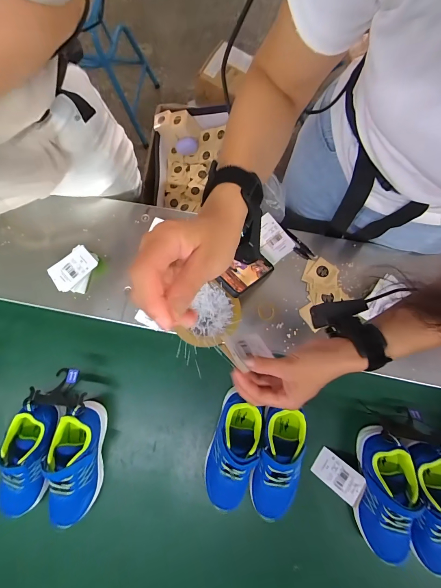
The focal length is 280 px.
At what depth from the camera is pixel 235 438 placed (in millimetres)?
473

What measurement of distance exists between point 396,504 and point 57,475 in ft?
1.717

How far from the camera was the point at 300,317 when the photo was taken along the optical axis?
531 mm

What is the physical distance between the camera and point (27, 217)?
58.6 centimetres

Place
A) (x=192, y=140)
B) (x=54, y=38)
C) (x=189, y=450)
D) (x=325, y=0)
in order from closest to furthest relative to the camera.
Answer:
(x=325, y=0)
(x=54, y=38)
(x=189, y=450)
(x=192, y=140)

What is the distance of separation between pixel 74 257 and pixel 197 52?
4.818 feet

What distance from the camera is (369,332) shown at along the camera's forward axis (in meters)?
0.328

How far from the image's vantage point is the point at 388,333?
1.079 feet

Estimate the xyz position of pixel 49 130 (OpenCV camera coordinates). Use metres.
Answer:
(-0.258, -0.247, 0.429)

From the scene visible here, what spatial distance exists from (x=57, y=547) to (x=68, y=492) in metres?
0.593

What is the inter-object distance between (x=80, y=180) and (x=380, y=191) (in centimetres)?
49.7

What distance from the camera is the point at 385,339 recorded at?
32.5 cm

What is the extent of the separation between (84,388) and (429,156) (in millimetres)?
609

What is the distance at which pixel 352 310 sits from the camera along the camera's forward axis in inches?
14.43

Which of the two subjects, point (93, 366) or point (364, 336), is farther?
point (93, 366)

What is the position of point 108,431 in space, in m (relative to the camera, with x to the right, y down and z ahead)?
(-0.210, 0.258, 0.531)

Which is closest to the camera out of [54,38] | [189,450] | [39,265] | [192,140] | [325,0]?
[325,0]

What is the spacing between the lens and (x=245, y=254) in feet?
1.009

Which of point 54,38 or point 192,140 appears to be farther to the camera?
point 192,140

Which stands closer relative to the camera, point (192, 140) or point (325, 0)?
point (325, 0)

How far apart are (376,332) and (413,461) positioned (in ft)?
0.976

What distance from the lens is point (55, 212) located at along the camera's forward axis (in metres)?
0.586

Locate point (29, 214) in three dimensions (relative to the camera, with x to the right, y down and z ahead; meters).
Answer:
(-0.393, -0.164, 0.585)
